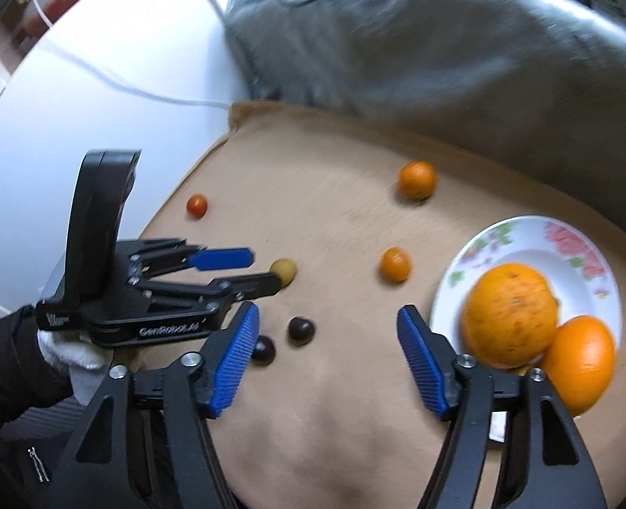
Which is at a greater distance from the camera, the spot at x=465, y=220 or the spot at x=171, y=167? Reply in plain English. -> For the spot at x=465, y=220 versus the spot at x=171, y=167, the deeper object is the spot at x=171, y=167.
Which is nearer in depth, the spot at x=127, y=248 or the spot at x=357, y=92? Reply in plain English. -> The nearer to the camera, of the spot at x=127, y=248 and the spot at x=357, y=92, is the spot at x=127, y=248.
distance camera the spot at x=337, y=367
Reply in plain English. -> Along the camera's viewing axis, the spot at x=337, y=367 is 20.7 cm out.
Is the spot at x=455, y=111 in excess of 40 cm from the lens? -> No
